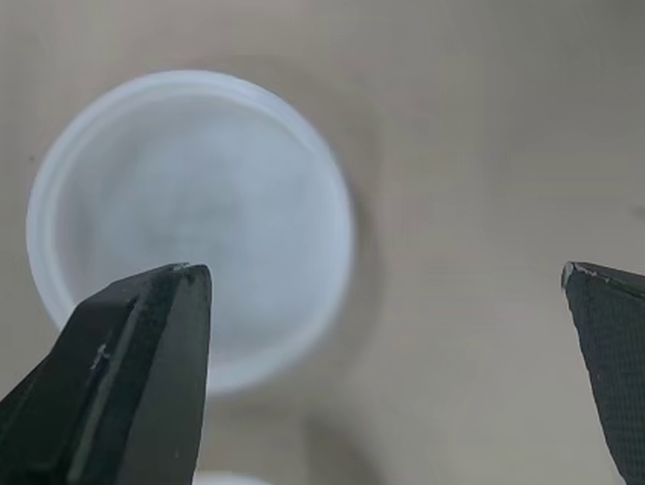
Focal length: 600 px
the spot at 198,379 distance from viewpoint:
93 mm
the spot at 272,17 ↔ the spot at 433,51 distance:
36 mm
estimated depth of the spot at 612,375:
87 mm
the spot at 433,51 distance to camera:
131 mm
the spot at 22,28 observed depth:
125 mm
